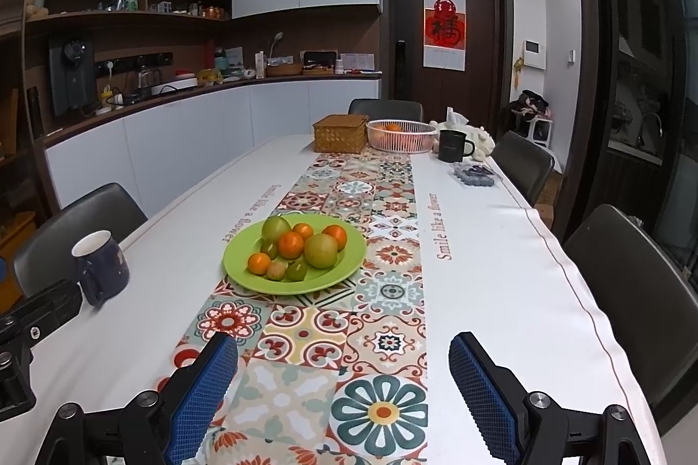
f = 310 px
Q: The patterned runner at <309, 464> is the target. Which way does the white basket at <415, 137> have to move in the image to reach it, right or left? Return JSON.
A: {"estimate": "left"}
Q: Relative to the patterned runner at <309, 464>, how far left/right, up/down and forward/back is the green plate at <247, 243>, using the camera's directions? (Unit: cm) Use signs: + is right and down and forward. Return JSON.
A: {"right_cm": -13.1, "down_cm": -19.7, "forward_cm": 28.4}
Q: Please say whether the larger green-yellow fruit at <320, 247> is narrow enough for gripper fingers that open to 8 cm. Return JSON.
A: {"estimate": true}
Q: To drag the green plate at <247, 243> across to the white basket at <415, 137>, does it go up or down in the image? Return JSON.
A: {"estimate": "up"}
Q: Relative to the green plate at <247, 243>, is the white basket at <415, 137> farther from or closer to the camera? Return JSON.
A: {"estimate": "farther"}
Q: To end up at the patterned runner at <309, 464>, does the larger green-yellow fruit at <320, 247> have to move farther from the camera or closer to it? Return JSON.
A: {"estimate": "closer"}
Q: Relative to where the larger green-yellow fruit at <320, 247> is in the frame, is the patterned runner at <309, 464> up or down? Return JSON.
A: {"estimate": "down"}
